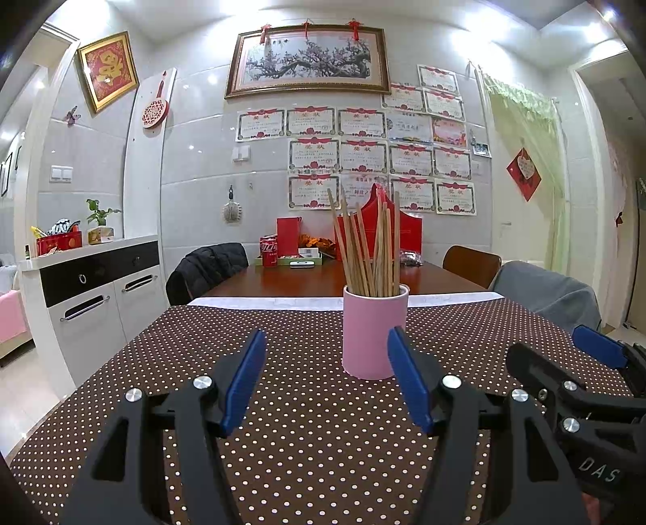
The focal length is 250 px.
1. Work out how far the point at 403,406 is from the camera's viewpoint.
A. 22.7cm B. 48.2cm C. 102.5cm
A
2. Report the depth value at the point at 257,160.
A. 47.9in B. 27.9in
A
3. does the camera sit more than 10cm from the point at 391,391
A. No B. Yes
B
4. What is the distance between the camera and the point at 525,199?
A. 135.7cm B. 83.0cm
A
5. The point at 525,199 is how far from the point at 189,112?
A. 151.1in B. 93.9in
B
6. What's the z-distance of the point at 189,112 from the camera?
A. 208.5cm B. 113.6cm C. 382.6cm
B
